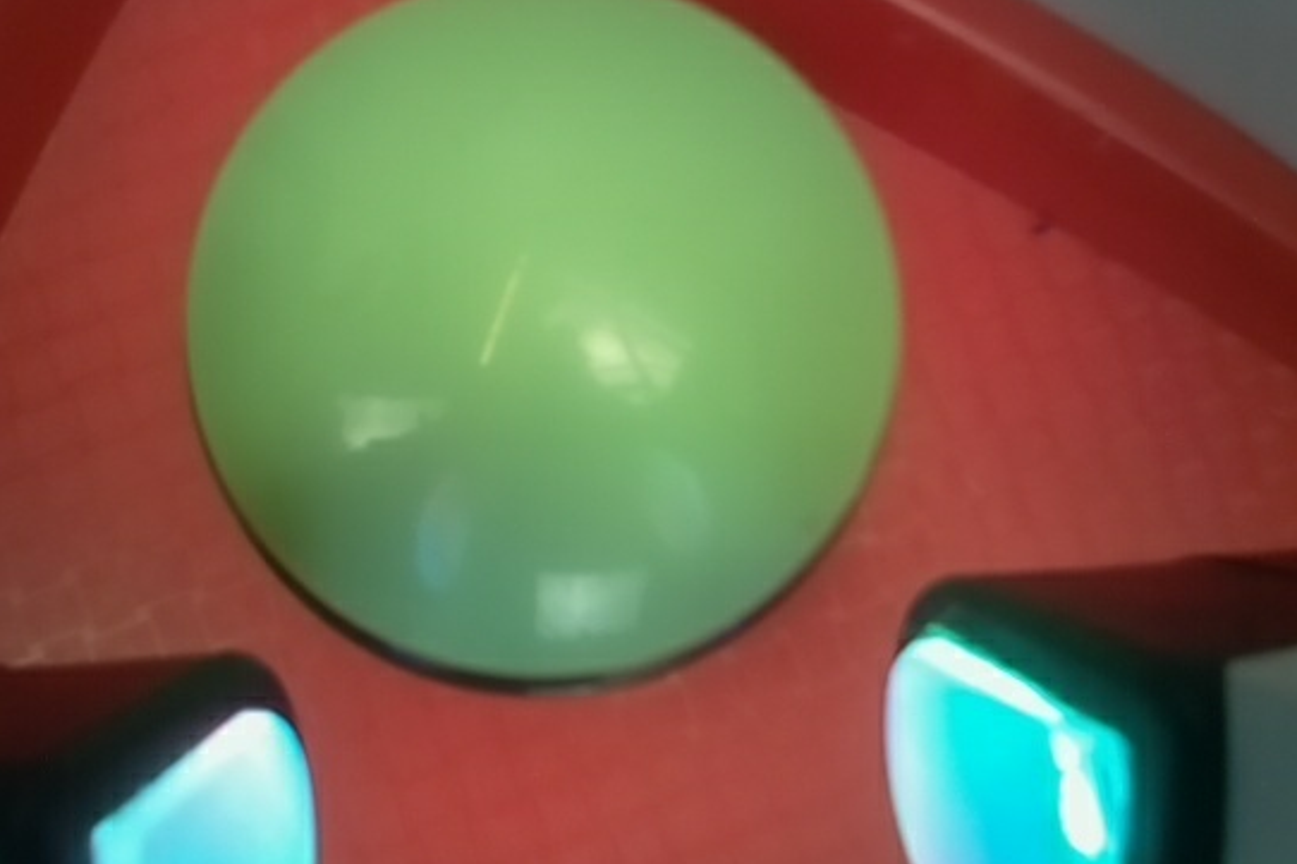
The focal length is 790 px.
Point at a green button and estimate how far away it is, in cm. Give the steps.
Location: (542, 314)
Opposite edges: (187, 327), (900, 327)
Apparent span = 900 - 187 = 713 px
True span ~ 6.9 cm
Depth = focal length * true span / apparent span = 790 * 6.9 / 713 = 7.6 cm
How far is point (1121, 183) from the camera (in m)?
0.106
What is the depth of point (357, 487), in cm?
7.2
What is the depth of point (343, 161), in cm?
7.3
